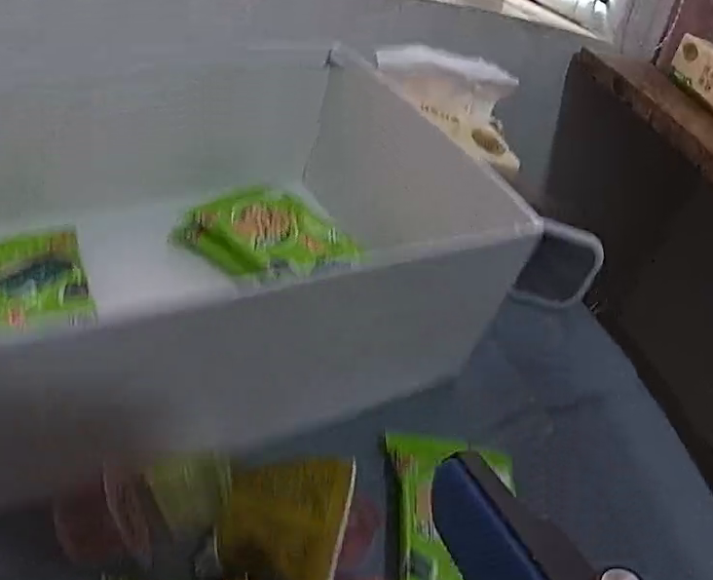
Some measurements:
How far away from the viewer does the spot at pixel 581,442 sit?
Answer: 366 mm
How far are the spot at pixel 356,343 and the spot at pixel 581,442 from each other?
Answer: 196 mm
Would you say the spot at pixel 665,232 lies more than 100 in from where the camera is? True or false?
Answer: false
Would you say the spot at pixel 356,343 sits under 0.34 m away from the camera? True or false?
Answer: true
